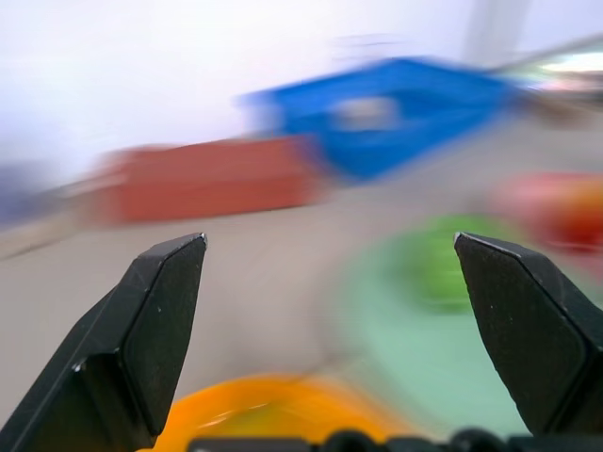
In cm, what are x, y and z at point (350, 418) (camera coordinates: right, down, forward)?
(2.8, 11.3, 21.8)

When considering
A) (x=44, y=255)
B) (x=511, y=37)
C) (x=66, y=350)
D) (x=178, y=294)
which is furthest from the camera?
(x=511, y=37)

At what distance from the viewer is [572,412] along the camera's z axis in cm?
6.2

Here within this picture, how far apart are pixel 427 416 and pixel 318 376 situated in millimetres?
72

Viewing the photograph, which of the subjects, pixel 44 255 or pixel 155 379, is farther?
pixel 44 255

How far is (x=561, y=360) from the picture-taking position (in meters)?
0.064

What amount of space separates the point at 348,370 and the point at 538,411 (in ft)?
0.653

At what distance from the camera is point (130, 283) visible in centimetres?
7.0

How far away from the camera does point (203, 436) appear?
211mm

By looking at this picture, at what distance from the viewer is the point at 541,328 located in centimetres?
6.9

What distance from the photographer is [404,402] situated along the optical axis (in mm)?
230

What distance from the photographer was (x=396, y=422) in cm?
22.4

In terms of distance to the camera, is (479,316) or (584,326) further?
(479,316)

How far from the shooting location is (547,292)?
0.223ft

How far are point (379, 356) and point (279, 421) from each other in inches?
3.07

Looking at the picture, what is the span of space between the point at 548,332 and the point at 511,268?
0.60 inches

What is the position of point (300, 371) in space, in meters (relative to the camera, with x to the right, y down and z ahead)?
(-0.001, 0.100, 0.257)

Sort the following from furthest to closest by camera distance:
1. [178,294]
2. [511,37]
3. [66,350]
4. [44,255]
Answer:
[511,37] → [44,255] → [178,294] → [66,350]

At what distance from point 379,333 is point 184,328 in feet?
0.677

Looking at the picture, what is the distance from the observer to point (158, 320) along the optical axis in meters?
0.070

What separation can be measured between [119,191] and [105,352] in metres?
0.383

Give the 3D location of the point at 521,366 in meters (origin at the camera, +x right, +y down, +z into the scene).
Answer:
(0.045, 0.028, 0.075)
